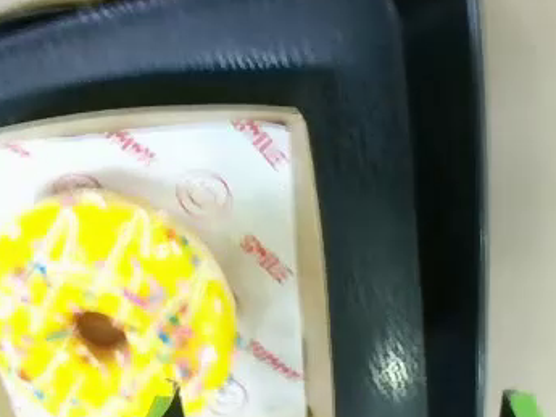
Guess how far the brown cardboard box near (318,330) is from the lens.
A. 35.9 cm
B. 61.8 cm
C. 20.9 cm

C

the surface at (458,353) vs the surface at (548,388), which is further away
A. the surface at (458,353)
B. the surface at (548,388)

B

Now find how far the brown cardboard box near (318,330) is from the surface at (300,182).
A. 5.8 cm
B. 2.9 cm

A

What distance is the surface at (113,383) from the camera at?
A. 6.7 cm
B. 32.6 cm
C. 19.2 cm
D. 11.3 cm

C

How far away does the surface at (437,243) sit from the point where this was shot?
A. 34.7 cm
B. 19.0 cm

B

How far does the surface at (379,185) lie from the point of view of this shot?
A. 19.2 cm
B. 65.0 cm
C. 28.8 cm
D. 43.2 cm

A

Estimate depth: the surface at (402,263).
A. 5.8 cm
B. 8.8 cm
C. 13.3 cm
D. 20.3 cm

D

